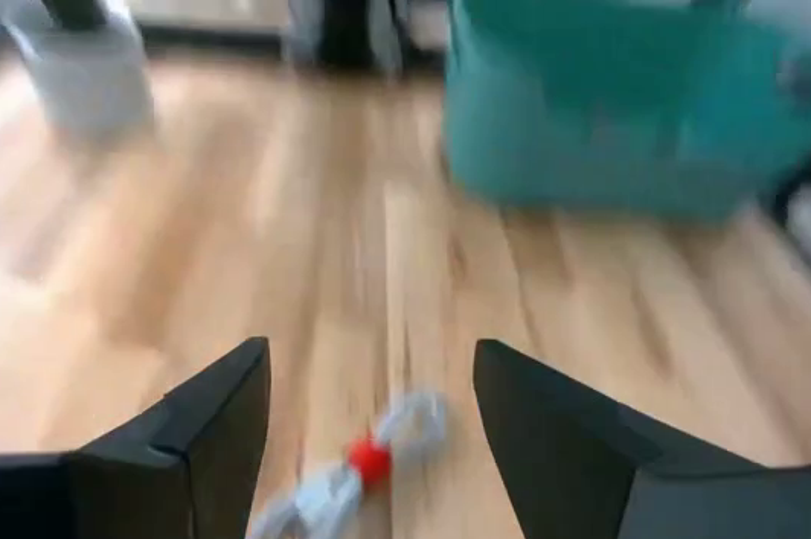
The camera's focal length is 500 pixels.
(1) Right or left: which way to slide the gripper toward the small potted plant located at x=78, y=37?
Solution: Pretty sure it's left.
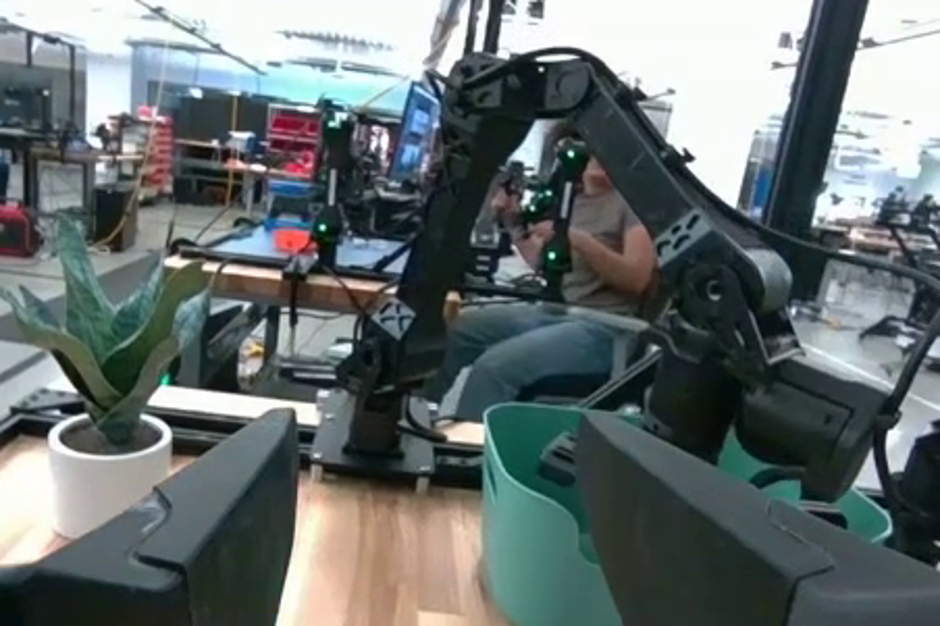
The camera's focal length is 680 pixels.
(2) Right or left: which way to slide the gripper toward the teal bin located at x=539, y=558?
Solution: Pretty sure it's right.
